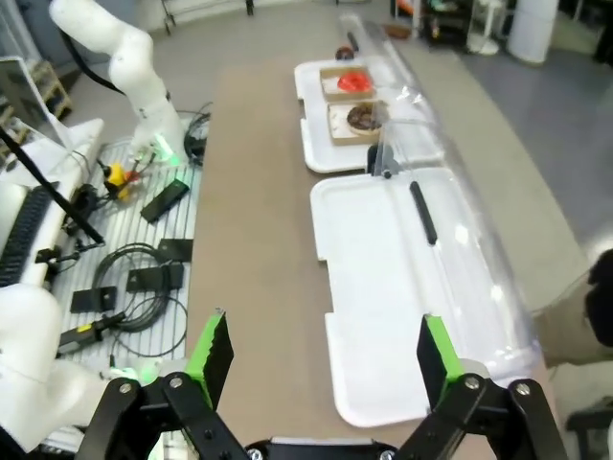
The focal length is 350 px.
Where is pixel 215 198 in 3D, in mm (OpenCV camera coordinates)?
(-198, -83, 725)

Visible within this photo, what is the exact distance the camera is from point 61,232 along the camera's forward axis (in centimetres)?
90.2

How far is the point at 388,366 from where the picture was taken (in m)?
0.495

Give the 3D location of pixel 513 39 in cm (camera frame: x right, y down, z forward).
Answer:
(199.0, -190.9, 255.9)

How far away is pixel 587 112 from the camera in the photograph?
6.787ft

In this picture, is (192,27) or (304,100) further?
(192,27)

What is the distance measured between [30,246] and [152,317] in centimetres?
50.7

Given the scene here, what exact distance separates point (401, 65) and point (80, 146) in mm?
1086

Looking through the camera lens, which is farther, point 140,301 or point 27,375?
point 140,301

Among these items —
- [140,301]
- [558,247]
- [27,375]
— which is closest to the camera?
[27,375]

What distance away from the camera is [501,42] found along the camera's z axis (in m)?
2.717

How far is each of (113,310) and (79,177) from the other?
1.685 feet

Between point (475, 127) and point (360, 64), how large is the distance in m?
1.482

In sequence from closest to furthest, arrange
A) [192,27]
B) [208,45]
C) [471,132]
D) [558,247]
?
1. [558,247]
2. [471,132]
3. [208,45]
4. [192,27]

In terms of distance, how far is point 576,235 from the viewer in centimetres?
151.2

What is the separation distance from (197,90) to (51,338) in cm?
254.6

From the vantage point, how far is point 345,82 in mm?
858

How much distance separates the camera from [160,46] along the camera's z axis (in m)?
3.184

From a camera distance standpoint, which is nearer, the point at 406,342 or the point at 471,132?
the point at 406,342

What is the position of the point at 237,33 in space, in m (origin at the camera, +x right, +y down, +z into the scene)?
(-0.716, -2.072, 3.069)

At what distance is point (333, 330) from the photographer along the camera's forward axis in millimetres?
522

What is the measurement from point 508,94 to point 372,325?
8.347ft

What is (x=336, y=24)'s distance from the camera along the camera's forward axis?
116.26 inches
